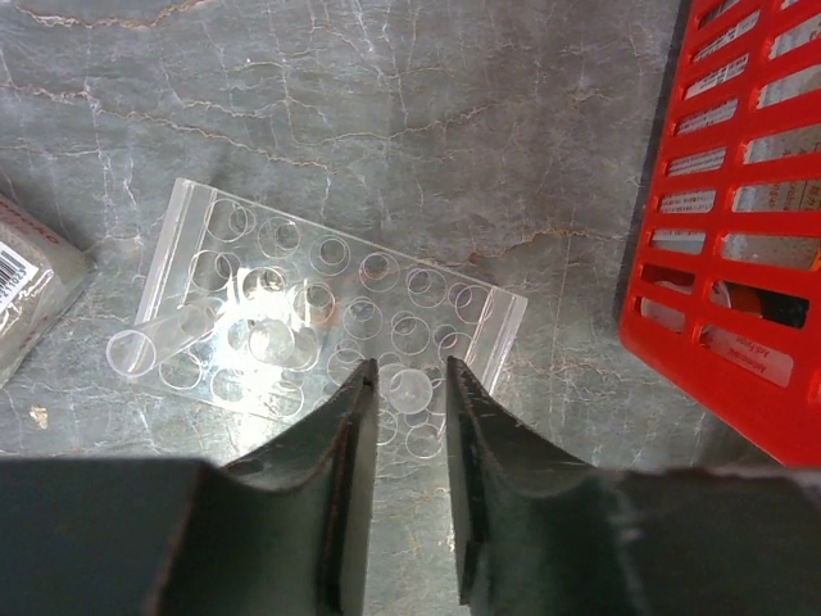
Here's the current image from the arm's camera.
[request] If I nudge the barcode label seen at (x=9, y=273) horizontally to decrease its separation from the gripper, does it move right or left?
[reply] right
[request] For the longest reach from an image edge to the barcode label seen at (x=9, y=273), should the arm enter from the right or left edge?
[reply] right
